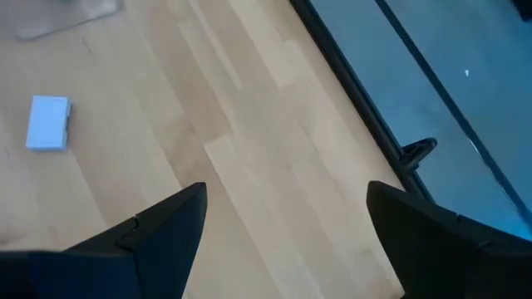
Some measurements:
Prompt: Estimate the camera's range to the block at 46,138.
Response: 305 mm

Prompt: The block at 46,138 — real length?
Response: 66 mm

